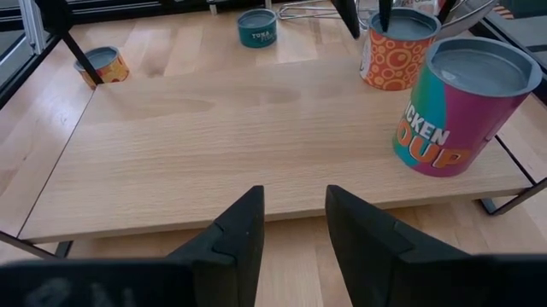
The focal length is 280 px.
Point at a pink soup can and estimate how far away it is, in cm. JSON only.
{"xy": [462, 107], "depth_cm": 17.3}
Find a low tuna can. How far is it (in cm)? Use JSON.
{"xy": [255, 27], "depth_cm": 42.6}
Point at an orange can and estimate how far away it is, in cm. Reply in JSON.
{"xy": [395, 47], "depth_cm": 25.9}
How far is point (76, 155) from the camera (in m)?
0.27
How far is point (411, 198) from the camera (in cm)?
21.7
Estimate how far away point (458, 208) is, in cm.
25.2
